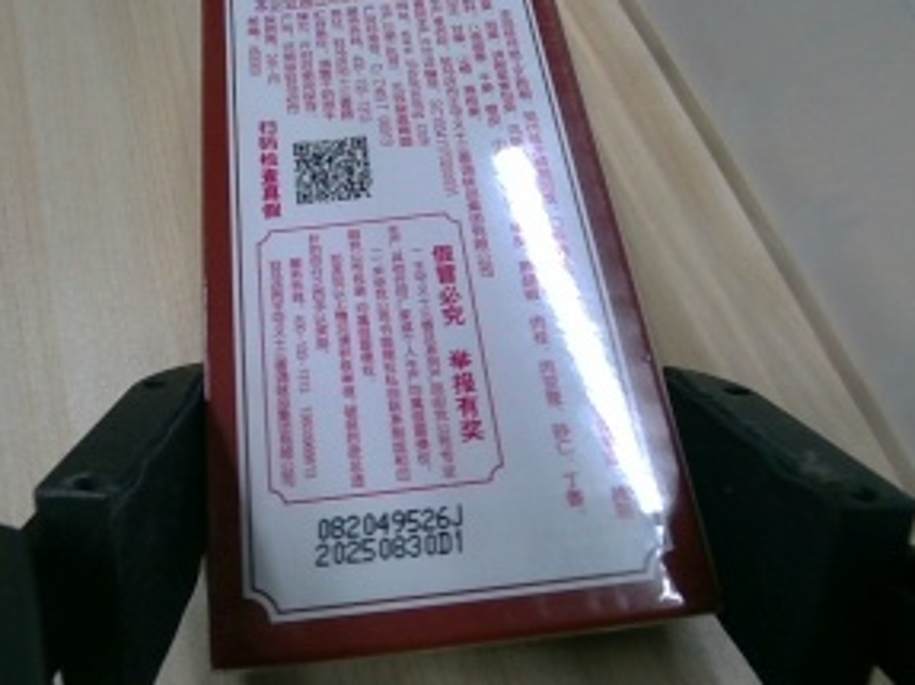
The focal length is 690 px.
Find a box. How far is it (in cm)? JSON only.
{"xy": [454, 508], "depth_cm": 7.6}
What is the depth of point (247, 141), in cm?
9.3
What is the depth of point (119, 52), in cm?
14.1
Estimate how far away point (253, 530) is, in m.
0.076
